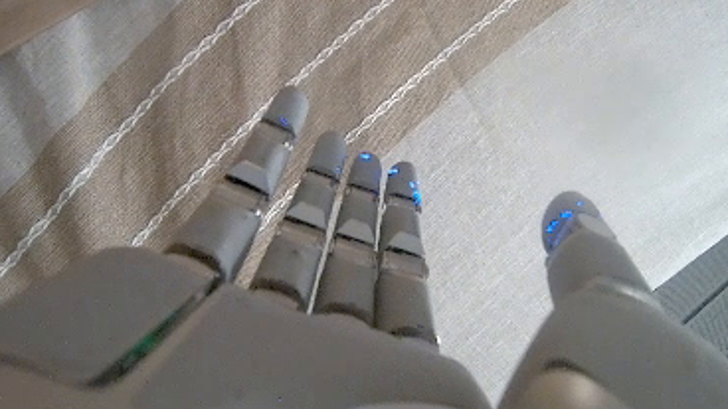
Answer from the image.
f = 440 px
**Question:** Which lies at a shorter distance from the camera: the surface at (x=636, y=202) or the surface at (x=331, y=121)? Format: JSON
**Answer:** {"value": "surface at (x=331, y=121)"}

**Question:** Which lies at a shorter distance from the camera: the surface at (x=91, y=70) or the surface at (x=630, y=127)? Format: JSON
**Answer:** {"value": "surface at (x=91, y=70)"}

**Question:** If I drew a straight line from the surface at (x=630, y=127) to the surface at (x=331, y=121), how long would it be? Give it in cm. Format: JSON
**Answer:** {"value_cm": 51.1}

